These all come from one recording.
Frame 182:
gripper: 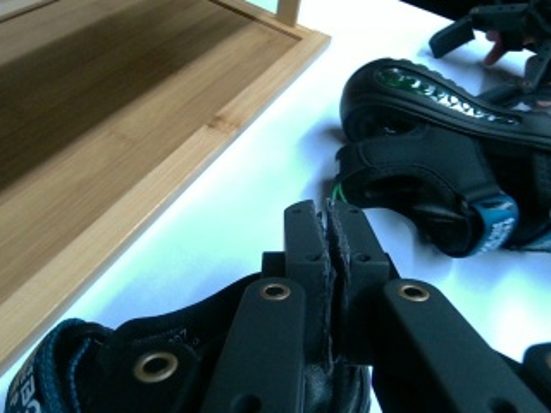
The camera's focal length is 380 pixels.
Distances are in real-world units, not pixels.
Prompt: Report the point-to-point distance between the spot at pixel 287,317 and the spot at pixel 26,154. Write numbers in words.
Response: Twenty-two centimetres

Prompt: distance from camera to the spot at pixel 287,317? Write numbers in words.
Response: Six centimetres

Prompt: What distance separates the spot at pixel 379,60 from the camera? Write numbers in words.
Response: Twenty-three centimetres

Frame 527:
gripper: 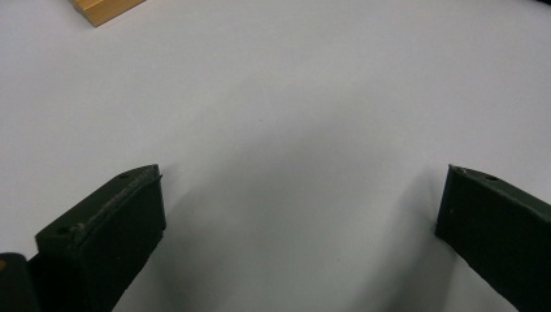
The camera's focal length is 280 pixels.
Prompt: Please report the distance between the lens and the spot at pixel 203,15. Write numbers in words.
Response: Fifteen centimetres

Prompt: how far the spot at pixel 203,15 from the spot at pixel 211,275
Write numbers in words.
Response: Thirteen centimetres

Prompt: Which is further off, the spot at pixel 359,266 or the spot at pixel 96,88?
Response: The spot at pixel 96,88

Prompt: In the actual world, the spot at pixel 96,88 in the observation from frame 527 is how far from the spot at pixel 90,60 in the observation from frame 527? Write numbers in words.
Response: Two centimetres

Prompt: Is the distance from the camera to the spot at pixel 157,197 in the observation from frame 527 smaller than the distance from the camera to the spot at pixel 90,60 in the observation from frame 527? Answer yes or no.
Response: Yes

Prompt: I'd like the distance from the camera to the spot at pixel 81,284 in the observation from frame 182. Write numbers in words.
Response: Eighteen centimetres

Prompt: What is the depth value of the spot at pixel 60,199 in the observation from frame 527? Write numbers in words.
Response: Eleven centimetres

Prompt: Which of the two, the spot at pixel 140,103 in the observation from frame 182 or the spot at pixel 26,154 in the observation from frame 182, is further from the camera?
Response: The spot at pixel 140,103 in the observation from frame 182

